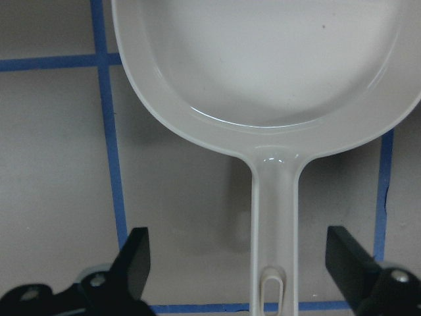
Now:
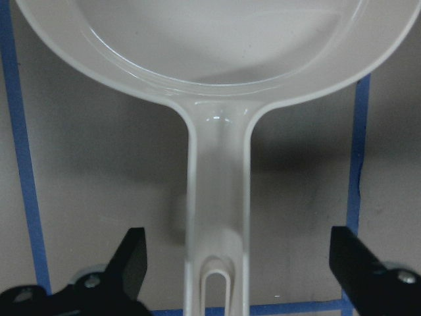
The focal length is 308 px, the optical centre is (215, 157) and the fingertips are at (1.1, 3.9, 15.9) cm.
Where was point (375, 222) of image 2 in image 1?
[400, 236]
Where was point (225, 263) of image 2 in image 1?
[278, 271]
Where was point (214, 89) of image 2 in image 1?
[266, 130]
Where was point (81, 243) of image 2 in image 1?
[157, 250]
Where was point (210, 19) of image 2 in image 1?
[261, 75]
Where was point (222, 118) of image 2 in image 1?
[276, 159]
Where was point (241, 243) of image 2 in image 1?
[292, 256]
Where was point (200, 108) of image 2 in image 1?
[259, 151]
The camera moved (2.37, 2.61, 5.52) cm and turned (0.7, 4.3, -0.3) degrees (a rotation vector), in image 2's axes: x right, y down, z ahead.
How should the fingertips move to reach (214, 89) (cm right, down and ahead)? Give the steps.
In image 1: (266, 130)
Lens distortion: small
With the camera's turn undone = (266, 130) rotated by (-0.7, -4.3, 0.3) degrees = (243, 134)
Shift in y = 134 - 89 = 45 px
Pixels from centre = 134 - 157 = -23 px
Depth = (focal length * move down - pixels from centre * move ahead) / shift = (308 * 2.61 - (-23) * 5.52) / 45 = (803.88 - (-126.96)) / 45 = 930.84 / 45 = 20.7 cm
Right of the camera = (x - centre x) * depth / focal length = (214 - 215) * 20.7 / 308 = -0.1 cm
Down from the camera = (y - centre y) * depth / focal length = (89 - 157) * 20.7 / 308 = -4.6 cm
From the fingertips = (right, down, depth) - fingertips = (-0.1, -4.6, 20.7) - (1.1, 3.9, 15.9) = (-1.2, -8.5, 4.8) cm
Between the fingers? no
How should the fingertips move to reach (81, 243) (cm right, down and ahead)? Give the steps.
In image 1: (157, 250)
Lens distortion: small
With the camera's turn undone = (157, 250) rotated by (-0.7, -4.3, 0.3) degrees = (132, 255)
Shift in x = 132 - 81 = 51 px
Pixels from centre = 132 - 215 = -83 px
Depth = (focal length * move right - pixels from centre * move ahead) / shift = (308 * 2.37 - (-83) * 5.52) / 51 = (729.96 - (-458.16)) / 51 = 1188.12 / 51 = 23.3 cm
Right of the camera = (x - centre x) * depth / focal length = (81 - 215) * 23.3 / 308 = -10.1 cm
Down from the camera = (y - centre y) * depth / focal length = (243 - 157) * 23.3 / 308 = 6.5 cm
From the fingertips = (right, down, depth) - fingertips = (-10.1, 6.5, 23.3) - (1.1, 3.9, 15.9) = (-11.2, 2.6, 7.4) cm
Between the fingers? no
